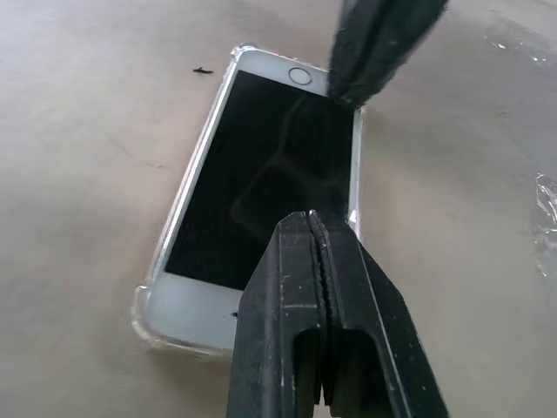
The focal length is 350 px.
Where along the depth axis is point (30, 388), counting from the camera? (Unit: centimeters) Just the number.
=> 8
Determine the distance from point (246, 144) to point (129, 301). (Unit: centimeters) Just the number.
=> 6
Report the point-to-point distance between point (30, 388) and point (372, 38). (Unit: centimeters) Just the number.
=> 13
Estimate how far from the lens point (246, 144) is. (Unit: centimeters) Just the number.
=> 12
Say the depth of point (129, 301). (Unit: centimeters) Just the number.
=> 9
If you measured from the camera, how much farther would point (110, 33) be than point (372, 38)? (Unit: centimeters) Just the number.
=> 3
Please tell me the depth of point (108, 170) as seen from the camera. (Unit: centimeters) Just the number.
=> 11
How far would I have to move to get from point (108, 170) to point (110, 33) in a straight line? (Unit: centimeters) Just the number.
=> 7
